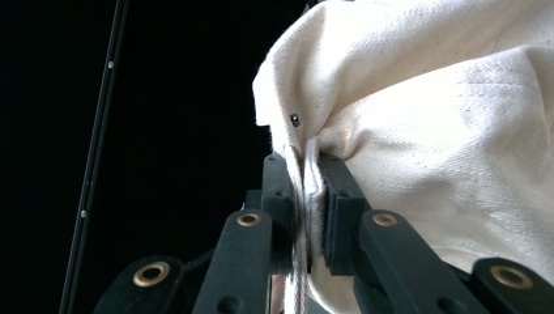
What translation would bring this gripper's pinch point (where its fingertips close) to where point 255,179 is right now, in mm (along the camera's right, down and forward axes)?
(-115, 107, 1363)

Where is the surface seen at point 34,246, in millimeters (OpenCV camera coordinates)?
(-836, 308, 975)

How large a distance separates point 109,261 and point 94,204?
23.7 cm

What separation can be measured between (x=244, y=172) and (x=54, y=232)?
793mm

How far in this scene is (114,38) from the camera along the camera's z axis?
105.2 centimetres

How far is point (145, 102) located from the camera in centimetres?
114.0

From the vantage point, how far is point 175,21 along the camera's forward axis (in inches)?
46.85

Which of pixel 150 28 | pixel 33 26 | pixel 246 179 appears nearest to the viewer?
pixel 33 26

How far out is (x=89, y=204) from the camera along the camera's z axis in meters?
1.049

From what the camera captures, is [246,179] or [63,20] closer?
[63,20]

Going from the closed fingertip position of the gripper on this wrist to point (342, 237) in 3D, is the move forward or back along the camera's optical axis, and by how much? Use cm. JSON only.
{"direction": "back", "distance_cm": 2.8}

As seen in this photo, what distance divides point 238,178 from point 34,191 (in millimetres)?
784

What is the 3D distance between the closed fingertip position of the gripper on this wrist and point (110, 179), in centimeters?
117.6

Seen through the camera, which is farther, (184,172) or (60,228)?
(184,172)

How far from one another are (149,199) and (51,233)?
33.9 centimetres

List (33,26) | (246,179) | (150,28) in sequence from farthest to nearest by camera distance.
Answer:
(246,179), (150,28), (33,26)

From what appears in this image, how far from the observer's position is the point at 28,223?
3.145ft

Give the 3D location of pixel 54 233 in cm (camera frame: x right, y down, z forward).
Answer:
(-78.9, 27.0, 100.2)

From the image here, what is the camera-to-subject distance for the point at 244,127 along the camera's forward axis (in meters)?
1.419

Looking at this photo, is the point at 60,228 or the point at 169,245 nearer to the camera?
the point at 60,228

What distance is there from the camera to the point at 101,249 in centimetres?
109.3

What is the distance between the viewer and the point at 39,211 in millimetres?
974

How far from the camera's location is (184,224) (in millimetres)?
1281

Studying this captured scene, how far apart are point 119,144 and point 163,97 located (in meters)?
0.259

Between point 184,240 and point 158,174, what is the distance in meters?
0.327

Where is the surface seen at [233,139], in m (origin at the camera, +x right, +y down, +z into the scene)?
(-0.207, -0.090, 1.385)

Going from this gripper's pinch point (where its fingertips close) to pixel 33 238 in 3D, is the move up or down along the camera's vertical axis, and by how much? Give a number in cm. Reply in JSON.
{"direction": "down", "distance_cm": 27.1}
